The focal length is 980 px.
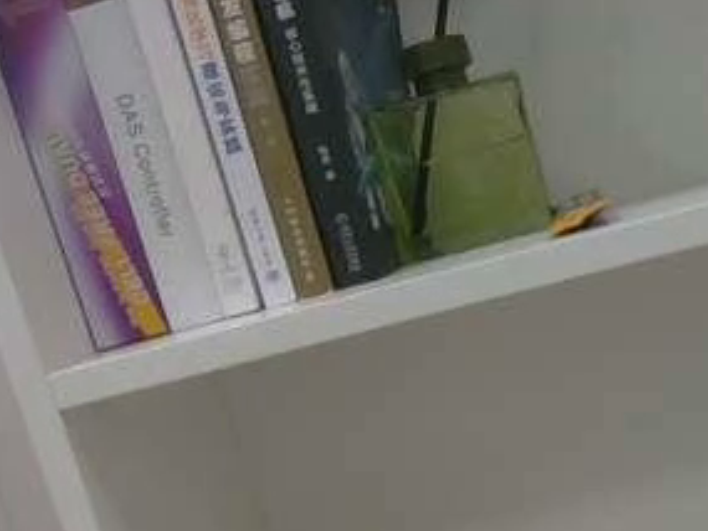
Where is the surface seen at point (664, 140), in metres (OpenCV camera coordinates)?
(0.210, -0.084, 0.654)

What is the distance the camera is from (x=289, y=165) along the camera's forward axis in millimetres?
508

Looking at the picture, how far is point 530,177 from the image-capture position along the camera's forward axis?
54.9 centimetres

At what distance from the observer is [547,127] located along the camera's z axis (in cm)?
66.6

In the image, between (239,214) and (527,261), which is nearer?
(527,261)

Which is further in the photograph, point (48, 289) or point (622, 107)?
point (622, 107)

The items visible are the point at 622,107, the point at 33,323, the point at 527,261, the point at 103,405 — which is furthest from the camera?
the point at 622,107

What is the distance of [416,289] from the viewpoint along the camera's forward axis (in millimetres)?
452

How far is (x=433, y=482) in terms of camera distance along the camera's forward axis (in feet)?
2.295

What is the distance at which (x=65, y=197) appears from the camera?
535 millimetres

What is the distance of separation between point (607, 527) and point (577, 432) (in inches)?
2.95

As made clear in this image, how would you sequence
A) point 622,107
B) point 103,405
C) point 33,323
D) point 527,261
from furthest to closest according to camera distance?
point 622,107 > point 103,405 > point 33,323 > point 527,261

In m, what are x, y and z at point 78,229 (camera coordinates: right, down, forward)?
(-0.142, -0.017, 0.535)

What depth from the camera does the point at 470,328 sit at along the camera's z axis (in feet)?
2.249

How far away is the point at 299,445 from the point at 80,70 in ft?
1.013

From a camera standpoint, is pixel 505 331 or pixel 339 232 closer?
pixel 339 232

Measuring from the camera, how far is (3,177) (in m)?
0.504

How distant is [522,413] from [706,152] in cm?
21.9

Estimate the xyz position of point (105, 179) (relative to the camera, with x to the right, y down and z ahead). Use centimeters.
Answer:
(-12.6, -4.2, 53.1)

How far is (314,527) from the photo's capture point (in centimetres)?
71.6

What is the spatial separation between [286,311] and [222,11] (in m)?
0.152

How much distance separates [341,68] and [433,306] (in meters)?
0.152

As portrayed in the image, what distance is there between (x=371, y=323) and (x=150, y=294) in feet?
0.458
